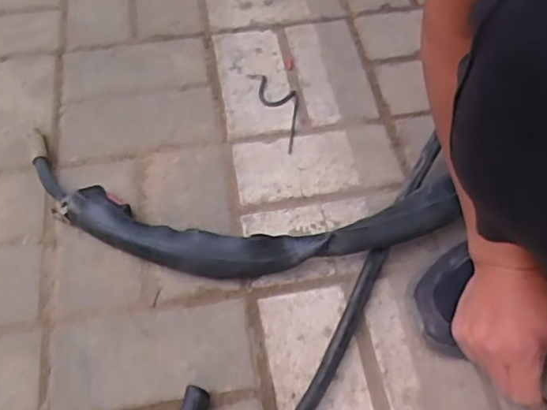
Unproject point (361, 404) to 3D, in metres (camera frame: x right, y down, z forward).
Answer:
(0.078, 0.179, 0.515)

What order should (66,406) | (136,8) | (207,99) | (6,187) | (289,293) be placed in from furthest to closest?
(136,8)
(207,99)
(6,187)
(289,293)
(66,406)

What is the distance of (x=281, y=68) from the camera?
75.0 cm

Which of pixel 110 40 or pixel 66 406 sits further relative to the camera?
pixel 110 40

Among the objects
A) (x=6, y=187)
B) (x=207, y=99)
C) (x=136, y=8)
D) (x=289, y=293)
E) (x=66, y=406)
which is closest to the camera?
(x=66, y=406)

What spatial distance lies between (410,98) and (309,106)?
12.6 centimetres

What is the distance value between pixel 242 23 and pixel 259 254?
0.397m

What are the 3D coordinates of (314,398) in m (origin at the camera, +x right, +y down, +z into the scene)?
(0.036, 0.169, 0.499)

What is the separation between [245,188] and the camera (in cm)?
64.6

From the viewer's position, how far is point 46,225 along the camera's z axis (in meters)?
0.613

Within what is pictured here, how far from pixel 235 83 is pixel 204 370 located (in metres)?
0.370

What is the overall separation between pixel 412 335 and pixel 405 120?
0.279m

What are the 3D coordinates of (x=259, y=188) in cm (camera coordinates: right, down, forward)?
(-1.6, -1.8, 64.6)

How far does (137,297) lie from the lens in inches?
22.39

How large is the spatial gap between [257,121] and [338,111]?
102 millimetres

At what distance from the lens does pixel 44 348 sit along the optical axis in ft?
1.784

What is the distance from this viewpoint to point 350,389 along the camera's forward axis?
520 mm

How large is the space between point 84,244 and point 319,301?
0.255 m

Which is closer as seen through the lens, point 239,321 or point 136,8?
point 239,321

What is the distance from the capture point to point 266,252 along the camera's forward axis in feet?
1.819

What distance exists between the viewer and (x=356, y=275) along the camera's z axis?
0.581m

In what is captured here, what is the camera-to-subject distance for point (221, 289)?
1.889 ft

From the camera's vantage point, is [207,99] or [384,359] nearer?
[384,359]
